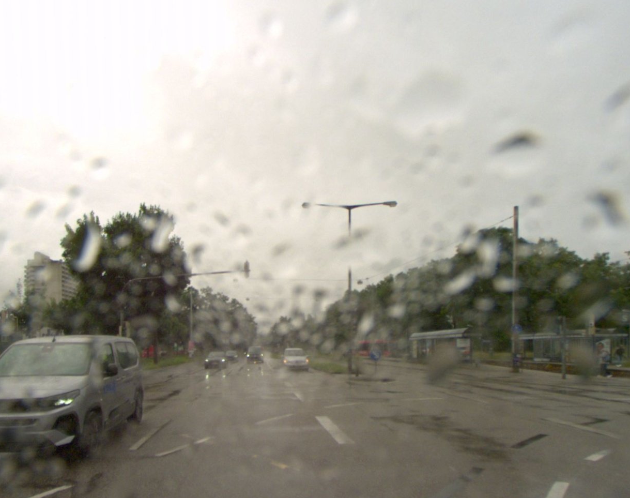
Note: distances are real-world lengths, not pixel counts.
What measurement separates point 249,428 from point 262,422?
3.45 feet

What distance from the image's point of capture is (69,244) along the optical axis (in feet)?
99.7

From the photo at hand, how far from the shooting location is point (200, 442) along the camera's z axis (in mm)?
7551

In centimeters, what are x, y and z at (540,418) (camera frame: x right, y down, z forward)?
(506, 386, 1097)

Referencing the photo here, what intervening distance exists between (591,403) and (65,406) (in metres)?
14.6

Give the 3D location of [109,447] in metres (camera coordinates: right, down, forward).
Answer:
(-3.48, 3.26, 7.04)

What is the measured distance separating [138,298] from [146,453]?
25.7m

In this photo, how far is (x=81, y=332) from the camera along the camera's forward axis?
41.4 m

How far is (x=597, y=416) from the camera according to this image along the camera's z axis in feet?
38.5

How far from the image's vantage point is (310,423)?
9.73 meters

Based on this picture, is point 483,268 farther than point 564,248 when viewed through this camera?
No

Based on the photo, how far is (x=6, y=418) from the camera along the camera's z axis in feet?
17.0

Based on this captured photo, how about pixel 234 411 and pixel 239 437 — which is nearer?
pixel 239 437

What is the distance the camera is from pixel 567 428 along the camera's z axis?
30.9ft

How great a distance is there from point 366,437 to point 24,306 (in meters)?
33.4

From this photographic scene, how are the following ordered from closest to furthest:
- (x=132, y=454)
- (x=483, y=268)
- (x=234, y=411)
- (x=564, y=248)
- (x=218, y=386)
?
(x=132, y=454) < (x=234, y=411) < (x=218, y=386) < (x=483, y=268) < (x=564, y=248)

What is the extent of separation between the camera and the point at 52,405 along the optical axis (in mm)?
5368

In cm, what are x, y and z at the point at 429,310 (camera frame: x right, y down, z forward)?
(1865, 1059, 8273)

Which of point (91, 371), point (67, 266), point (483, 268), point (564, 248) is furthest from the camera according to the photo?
point (564, 248)

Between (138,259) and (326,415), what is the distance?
25.4 meters

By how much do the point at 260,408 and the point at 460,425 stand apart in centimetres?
514

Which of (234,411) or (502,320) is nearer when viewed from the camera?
(234,411)

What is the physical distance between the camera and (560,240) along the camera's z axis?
292ft
